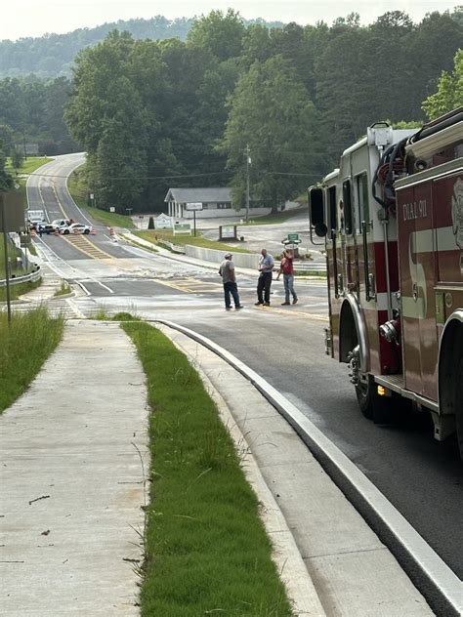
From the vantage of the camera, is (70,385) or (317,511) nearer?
(317,511)

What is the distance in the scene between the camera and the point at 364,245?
422 inches

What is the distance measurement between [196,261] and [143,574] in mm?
71836

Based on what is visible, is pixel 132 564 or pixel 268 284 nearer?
pixel 132 564

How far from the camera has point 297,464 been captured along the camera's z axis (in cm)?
967

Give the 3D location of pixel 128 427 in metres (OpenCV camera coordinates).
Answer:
(-1.04, 1.20, 11.06)

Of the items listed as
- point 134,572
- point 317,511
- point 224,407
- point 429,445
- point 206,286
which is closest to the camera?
point 134,572

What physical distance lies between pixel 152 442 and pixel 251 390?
454 centimetres

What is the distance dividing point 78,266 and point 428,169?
68214mm

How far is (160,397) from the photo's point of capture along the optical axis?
1288cm

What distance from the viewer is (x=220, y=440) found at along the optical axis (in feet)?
31.9

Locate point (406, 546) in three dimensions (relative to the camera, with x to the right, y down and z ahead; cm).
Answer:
(110, 149, 686)

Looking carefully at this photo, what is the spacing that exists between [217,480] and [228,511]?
3.19ft

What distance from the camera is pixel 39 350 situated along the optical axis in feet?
58.1

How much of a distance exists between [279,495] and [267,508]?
30.1 inches

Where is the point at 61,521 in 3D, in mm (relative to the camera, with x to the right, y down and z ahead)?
(-1122, 1405, 7227)

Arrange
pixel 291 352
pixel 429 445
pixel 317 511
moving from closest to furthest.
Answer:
pixel 317 511 → pixel 429 445 → pixel 291 352

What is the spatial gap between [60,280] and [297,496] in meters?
53.5

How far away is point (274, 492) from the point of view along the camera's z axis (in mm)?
8578

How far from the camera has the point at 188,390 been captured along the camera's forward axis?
44.0 feet

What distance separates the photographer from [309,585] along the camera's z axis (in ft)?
19.6

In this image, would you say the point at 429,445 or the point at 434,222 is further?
the point at 429,445

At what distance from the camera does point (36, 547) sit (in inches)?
261
